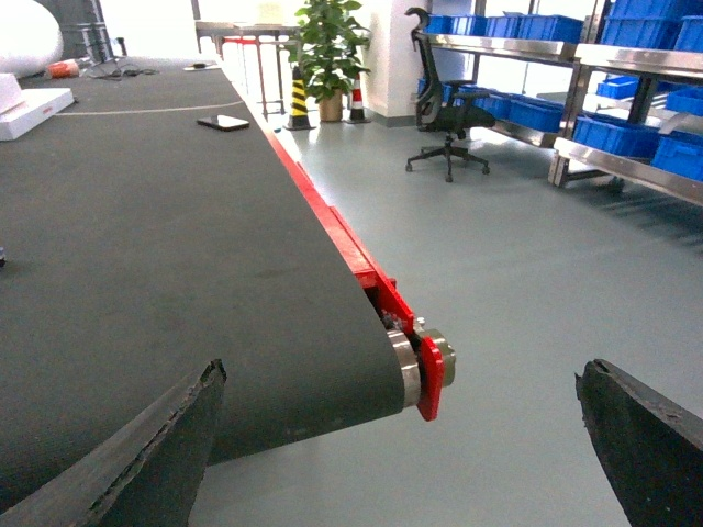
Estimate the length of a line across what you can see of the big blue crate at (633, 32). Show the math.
Physical size ≈ 38.6 cm
Edges: (603, 32), (678, 33)
Apparent size = √((678 − 603)² + (33 − 32)²) = 75 px
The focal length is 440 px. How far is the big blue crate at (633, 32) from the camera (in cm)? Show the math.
Distance from the camera = focal length × physical size ÷ apparent size = 440 × 38.6 ÷ 75 = 226.5 cm
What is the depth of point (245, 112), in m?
1.393
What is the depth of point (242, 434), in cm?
39.3
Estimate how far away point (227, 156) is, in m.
1.003
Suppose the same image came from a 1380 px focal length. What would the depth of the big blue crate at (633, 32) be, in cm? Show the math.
Distance from the camera = focal length × physical size ÷ apparent size = 1380 × 38.6 ÷ 75 = 710.2 cm
